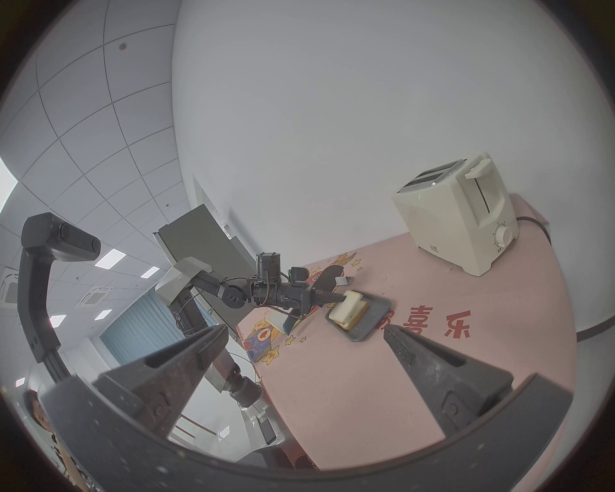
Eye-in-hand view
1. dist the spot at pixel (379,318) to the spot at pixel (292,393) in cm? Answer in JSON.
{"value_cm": 21.9}
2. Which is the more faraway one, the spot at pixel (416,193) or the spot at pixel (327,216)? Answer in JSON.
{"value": "spot at pixel (327,216)"}
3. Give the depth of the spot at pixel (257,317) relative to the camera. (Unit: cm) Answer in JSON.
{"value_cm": 80.1}
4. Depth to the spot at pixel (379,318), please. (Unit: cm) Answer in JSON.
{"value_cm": 28.7}
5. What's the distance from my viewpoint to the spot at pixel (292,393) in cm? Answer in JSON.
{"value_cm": 24.9}
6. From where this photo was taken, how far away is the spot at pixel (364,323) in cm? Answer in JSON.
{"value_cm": 30.4}
